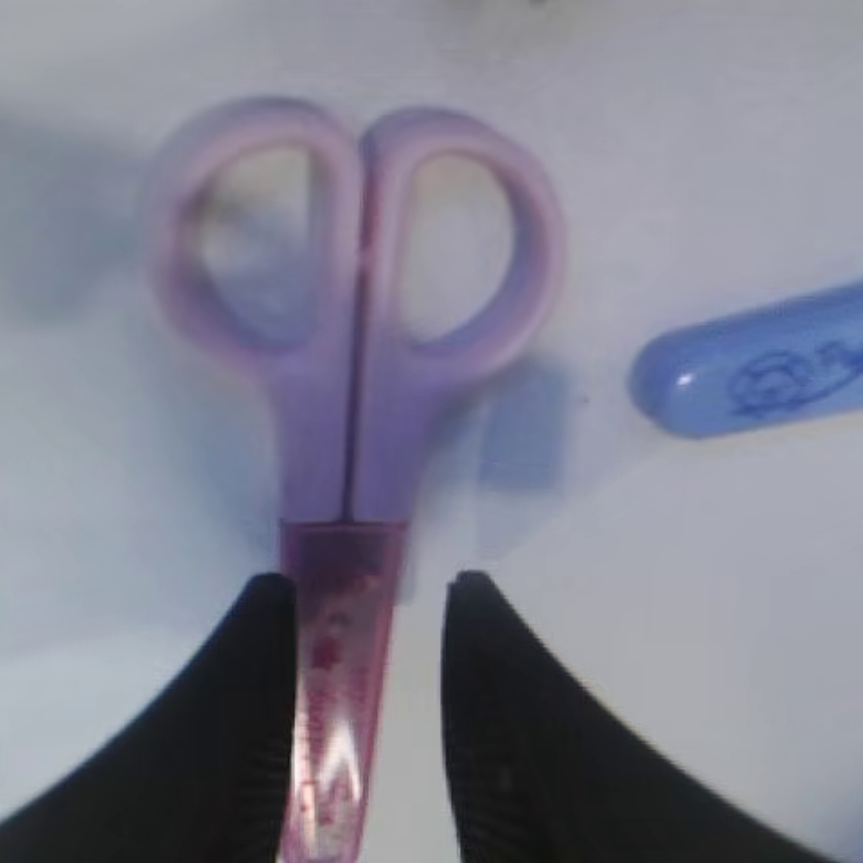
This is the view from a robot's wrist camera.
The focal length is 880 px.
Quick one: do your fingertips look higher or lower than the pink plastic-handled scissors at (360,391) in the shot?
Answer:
lower
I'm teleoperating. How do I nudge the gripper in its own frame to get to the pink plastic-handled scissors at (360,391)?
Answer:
left by 0.2 centimeters, then up by 3.4 centimeters, then forward by 1.5 centimeters
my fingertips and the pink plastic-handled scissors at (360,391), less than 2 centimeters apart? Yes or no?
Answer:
no
